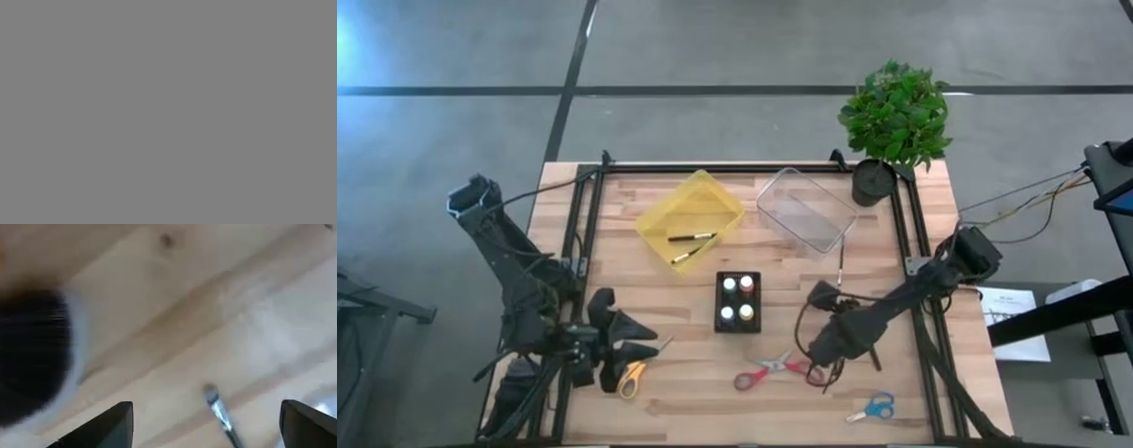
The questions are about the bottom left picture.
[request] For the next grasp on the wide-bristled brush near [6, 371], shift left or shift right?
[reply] Easy: left.
